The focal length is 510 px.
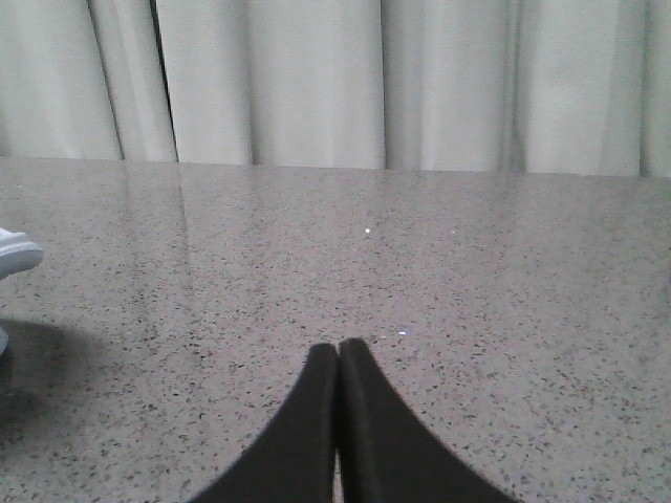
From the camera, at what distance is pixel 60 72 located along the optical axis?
2.063 feet

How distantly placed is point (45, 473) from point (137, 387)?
0.054m

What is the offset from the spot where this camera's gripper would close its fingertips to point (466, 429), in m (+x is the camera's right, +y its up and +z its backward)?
(0.054, -0.050, -0.107)

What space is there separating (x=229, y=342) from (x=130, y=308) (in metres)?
0.077

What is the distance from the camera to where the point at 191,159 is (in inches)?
25.61

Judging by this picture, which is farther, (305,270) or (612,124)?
(612,124)

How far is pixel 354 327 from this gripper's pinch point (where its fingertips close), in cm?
18.3

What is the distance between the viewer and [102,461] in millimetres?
209

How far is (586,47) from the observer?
54.7 cm

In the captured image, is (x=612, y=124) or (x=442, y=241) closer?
(x=442, y=241)

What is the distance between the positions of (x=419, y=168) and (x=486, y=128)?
0.292 ft

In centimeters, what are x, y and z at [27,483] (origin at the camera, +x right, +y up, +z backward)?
(-12.0, -9.4, -19.9)

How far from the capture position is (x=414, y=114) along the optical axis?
60.9 cm

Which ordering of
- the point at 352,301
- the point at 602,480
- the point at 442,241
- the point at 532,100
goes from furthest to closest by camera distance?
the point at 532,100 > the point at 442,241 > the point at 352,301 > the point at 602,480

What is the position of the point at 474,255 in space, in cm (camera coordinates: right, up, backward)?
(10.3, -1.1, -39.0)

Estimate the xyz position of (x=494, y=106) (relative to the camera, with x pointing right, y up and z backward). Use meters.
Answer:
(0.177, 0.153, -0.588)

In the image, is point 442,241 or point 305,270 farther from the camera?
point 442,241

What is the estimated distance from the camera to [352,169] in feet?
2.035

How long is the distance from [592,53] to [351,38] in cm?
25.6

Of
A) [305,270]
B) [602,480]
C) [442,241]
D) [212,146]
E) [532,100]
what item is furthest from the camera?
[212,146]

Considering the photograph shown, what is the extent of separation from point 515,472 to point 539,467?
0.034 ft

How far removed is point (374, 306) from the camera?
32.0 centimetres

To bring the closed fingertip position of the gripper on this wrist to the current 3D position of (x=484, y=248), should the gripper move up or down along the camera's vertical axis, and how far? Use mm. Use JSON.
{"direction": "up", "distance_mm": 25}

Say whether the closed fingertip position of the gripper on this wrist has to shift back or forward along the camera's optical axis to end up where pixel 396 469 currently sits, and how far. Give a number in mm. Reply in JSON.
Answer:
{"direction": "back", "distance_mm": 50}

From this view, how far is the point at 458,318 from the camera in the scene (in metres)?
0.308

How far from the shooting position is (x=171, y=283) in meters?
0.351

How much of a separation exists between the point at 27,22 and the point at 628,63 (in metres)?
0.685
